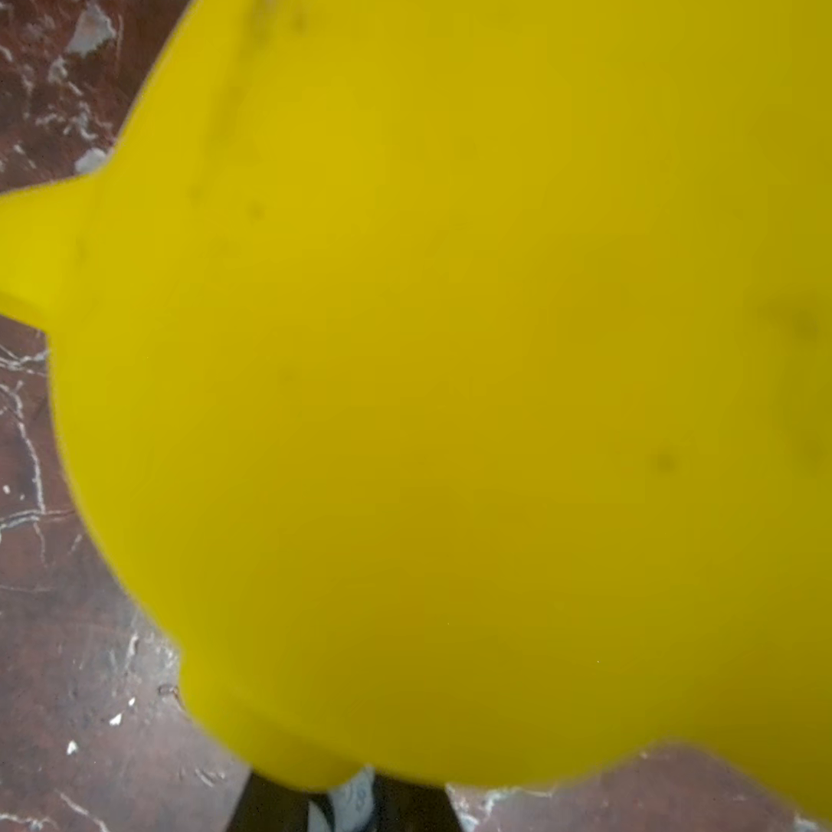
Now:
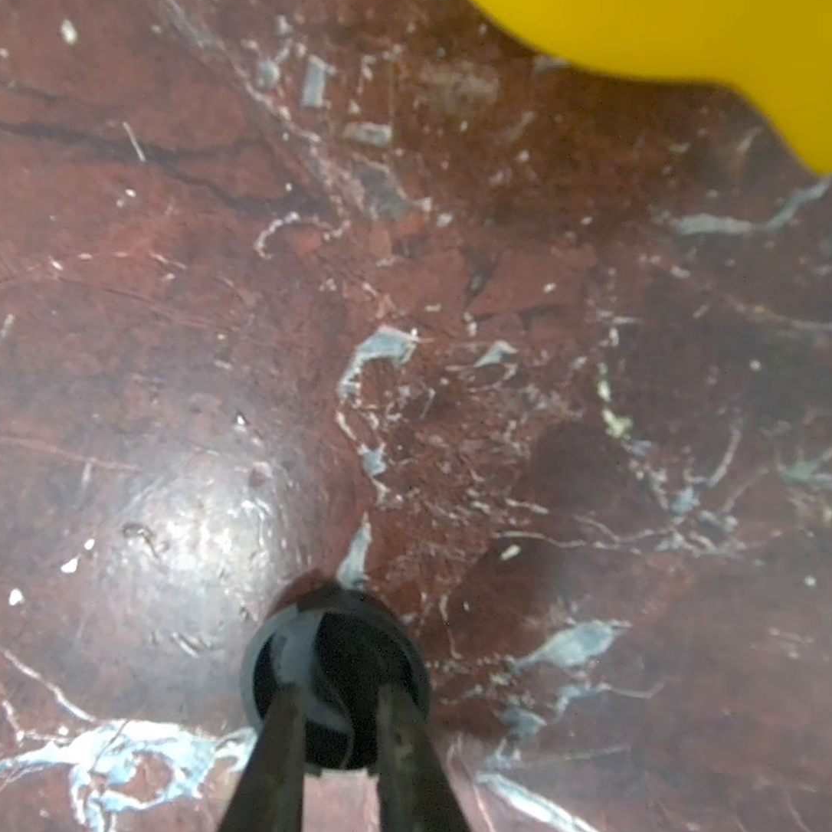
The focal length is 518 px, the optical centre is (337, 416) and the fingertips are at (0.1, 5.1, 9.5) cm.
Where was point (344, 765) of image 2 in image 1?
out of view
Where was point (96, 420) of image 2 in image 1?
[140, 608]
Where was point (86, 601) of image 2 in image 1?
[128, 747]
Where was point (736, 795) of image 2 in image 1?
out of view
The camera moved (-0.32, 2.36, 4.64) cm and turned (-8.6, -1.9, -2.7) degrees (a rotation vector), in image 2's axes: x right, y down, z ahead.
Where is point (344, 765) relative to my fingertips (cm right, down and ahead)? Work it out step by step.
Match in image 1: out of view, so can't triangulate
Depth ~ 10.1 cm
Right of the camera ~ 0.1 cm
Down from the camera ~ 6.4 cm
From the fingertips = (right, down, depth) - fingertips = (0.1, 6.4, 10.1) - (0.1, 5.1, 9.5) = (0.0, 1.3, 0.6) cm
Between the fingers? maybe
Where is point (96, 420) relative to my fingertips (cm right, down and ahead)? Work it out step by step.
Match in image 1: (140, 608)
Lens distortion: small, but non-square pixels can throw off triangulation
Depth ~ 10.2 cm
Right of the camera = (x - centre x) * depth / focal length = (96 - 337) * 10.2 / 518 = -4.7 cm
Down from the camera = (y - centre y) * depth / focal length = (420 - 416) * 10.2 / 518 = 0.1 cm
From the fingertips = (right, down, depth) - fingertips = (-4.7, 0.1, 10.2) - (0.1, 5.1, 9.5) = (-4.8, -5.0, 0.7) cm
Between the fingers? no
